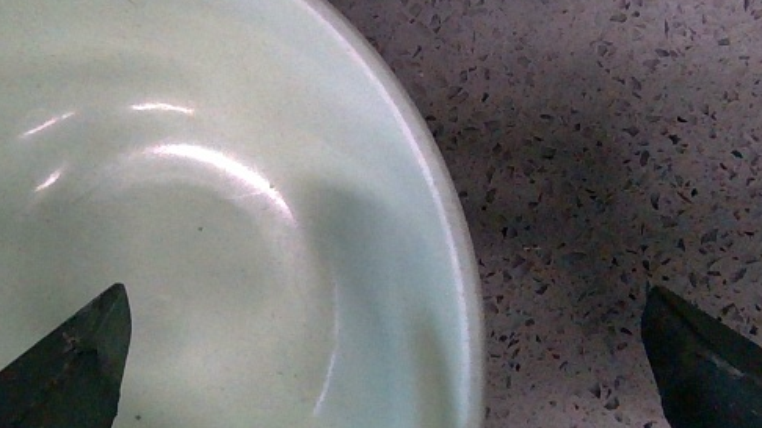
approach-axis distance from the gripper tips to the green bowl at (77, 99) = 4.9 centimeters
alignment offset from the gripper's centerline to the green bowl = Left: 6.1 centimeters, up: 1.3 centimeters
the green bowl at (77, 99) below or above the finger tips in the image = Above
